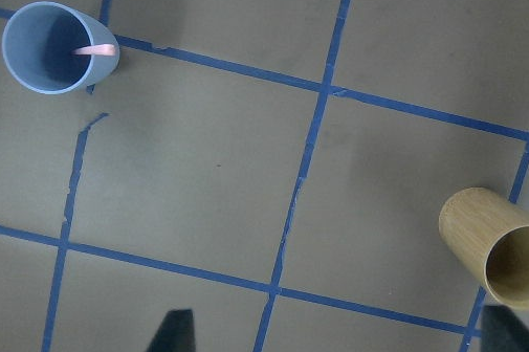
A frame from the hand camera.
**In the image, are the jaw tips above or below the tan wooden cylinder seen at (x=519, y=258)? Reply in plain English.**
In the image, the jaw tips are below the tan wooden cylinder seen at (x=519, y=258).

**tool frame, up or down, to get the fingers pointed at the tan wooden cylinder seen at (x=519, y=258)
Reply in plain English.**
The gripper should go down.

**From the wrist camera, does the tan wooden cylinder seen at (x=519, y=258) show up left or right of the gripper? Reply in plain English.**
Right, that's it.

